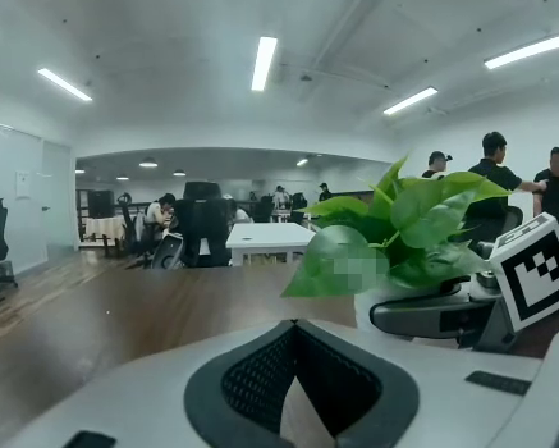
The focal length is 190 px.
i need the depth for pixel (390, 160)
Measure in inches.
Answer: 177.7 inches
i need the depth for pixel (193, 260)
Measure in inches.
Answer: 67.4 inches
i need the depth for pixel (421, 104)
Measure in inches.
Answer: 122.7 inches
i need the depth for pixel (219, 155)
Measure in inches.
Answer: 178.9 inches
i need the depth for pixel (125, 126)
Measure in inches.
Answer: 122.5 inches
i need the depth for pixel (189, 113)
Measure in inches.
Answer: 132.1 inches
